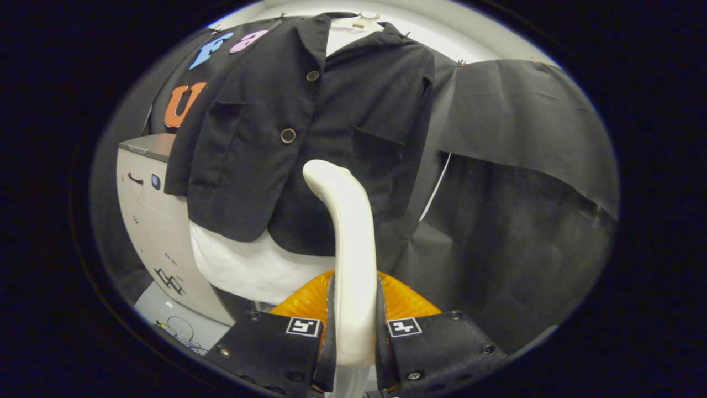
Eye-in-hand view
Does the black jacket at [309, 139] appear closer to the camera than the white garment at [248, 265] in this picture?
A. No B. Yes
Answer:
B. Yes
What's the camera's distance to the spot at pixel [400, 157]?
A. 65.9 cm B. 13.9 cm C. 143.4 cm D. 30.3 cm
Answer:
D. 30.3 cm
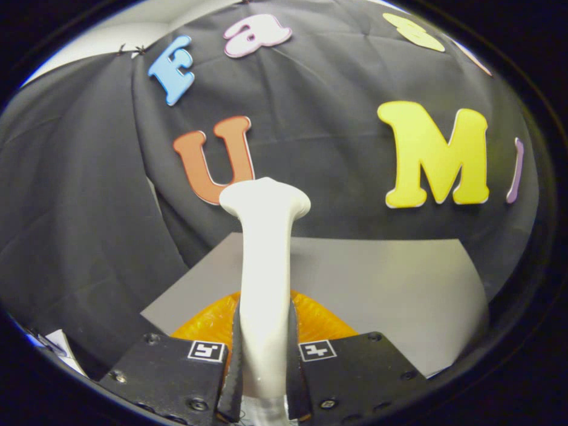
Does the spot at pixel [314, 264] appear closer to the camera than the spot at pixel [185, 134] in this picture?
A. No B. Yes
Answer:
B. Yes
What's the camera's distance to the spot at pixel [381, 265]?
A. 26.5 cm B. 14.5 cm
Answer:
A. 26.5 cm
